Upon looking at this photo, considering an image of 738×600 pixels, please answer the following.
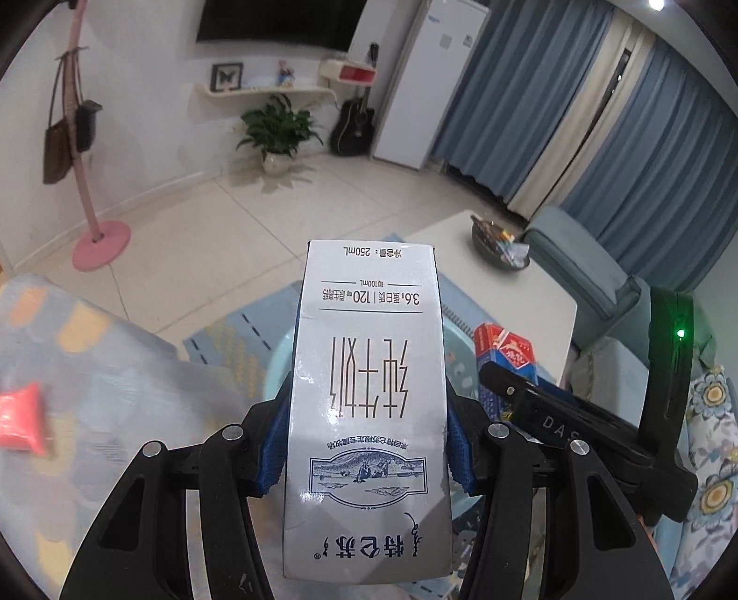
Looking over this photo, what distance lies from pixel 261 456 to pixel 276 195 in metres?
1.72

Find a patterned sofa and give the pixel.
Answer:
(63, 369)

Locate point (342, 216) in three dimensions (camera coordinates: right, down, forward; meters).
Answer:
(-0.154, -0.478, 1.610)

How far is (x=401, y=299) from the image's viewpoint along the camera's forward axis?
11.5cm

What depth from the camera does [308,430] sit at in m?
0.09

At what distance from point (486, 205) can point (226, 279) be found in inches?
89.70

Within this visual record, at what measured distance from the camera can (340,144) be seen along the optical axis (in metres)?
2.08

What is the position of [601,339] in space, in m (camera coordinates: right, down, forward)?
(1.232, 0.201, 1.148)

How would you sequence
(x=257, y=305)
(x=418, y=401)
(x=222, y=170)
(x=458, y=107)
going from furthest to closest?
(x=458, y=107) > (x=222, y=170) > (x=257, y=305) > (x=418, y=401)

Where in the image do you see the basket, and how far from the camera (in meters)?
(278, 364), 0.260 meters

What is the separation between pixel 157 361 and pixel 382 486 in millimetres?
158

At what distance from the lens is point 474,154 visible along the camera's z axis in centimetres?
222.0

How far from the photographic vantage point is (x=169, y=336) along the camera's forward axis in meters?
0.85

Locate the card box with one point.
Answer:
(505, 355)

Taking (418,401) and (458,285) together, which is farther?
(458,285)

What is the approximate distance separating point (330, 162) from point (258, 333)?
186.7 centimetres

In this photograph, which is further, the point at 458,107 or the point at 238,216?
the point at 458,107

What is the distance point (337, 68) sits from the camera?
144.5 cm

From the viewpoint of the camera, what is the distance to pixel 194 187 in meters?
1.41

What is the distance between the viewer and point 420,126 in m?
2.06
